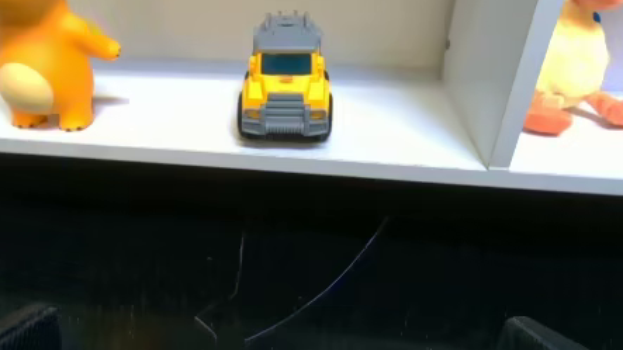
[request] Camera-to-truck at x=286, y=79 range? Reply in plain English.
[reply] Somewhere near 28.8 centimetres.
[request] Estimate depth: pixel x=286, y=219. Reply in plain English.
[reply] Estimated at 38.9 centimetres.
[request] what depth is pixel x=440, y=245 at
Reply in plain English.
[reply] The depth is 37.2 centimetres.
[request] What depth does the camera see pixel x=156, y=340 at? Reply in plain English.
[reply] Close to 27.1 centimetres.
